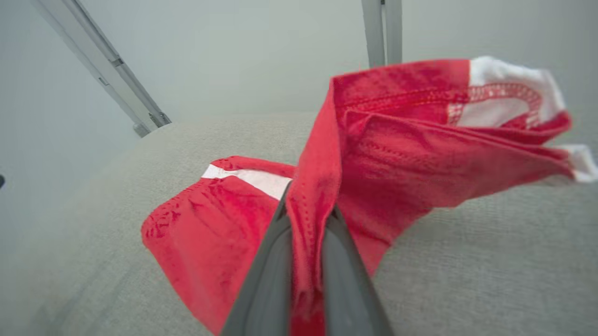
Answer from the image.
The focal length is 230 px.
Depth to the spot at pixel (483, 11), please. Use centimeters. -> The depth is 40.0cm.
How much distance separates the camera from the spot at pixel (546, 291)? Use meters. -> 0.130m or so.
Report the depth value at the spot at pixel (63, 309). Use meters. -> The spot at pixel (63, 309) sits about 0.236m away.
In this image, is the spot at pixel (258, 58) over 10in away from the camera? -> yes
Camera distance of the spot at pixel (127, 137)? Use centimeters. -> The depth is 98.5cm.
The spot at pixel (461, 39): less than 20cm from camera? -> no
